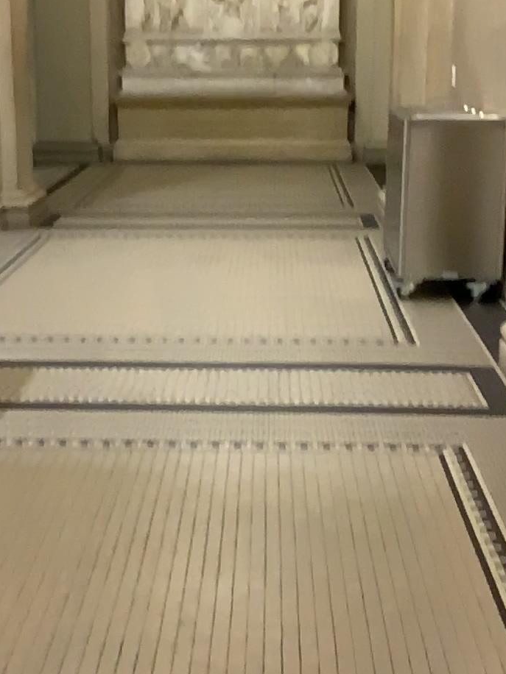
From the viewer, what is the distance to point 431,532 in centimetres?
361

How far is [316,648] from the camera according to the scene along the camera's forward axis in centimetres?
294

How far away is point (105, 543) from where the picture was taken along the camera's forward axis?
350 centimetres

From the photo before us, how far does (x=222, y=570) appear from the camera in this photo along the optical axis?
11.0ft

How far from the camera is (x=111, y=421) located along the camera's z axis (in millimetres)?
4624
